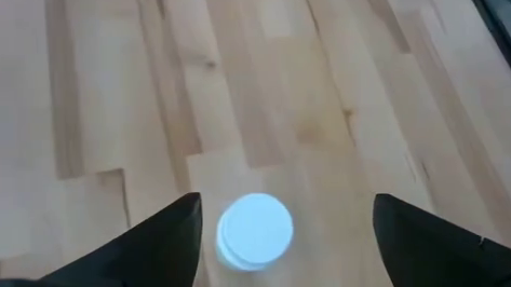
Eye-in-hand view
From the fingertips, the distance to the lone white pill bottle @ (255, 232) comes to 7.1 centimeters.
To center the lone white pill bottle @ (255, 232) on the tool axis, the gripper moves 1.2 centimeters left and 4.5 centimeters down.
